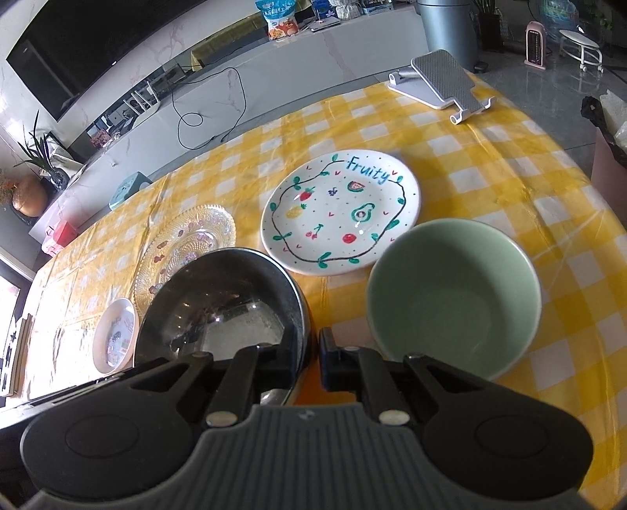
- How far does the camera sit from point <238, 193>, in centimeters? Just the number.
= 32.7
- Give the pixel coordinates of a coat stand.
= not in the image
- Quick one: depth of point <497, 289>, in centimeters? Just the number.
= 14.6
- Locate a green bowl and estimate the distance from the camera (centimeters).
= <451, 302>, 16.6 cm
